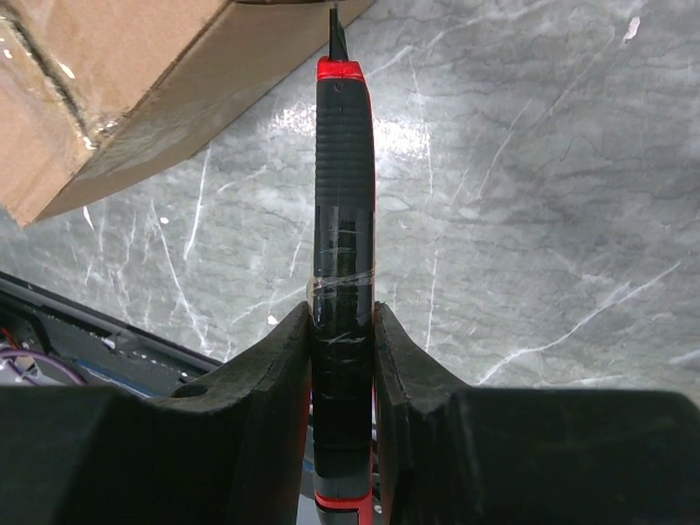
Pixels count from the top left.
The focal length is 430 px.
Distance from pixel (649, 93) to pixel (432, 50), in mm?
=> 86 mm
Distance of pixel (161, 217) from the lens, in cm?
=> 31.0 cm
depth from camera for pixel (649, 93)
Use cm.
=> 16.1 cm
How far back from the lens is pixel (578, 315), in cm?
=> 21.9 cm
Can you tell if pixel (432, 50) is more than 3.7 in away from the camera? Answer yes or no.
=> yes
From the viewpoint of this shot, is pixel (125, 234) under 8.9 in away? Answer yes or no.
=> no
